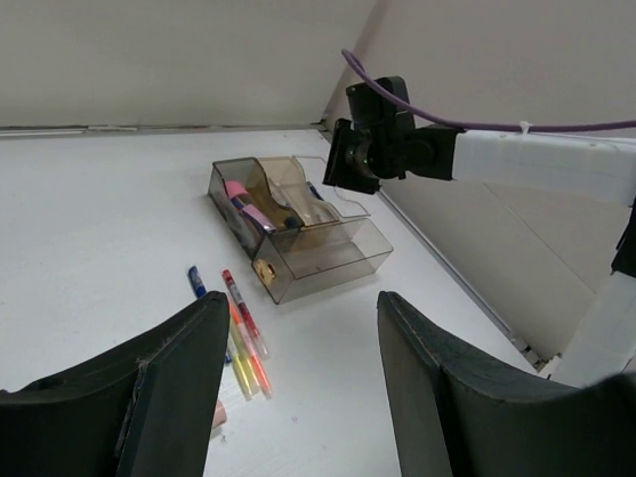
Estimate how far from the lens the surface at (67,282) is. Approx. 51.7 cm.
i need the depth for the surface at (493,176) Approx. 48.0 cm.
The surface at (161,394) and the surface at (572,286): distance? Approx. 84.0 cm.
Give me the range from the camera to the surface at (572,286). Approx. 77.7 cm.
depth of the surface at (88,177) Approx. 64.3 cm.
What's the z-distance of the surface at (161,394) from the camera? Approx. 8.9 cm.
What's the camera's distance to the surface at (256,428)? Approx. 49.1 cm.
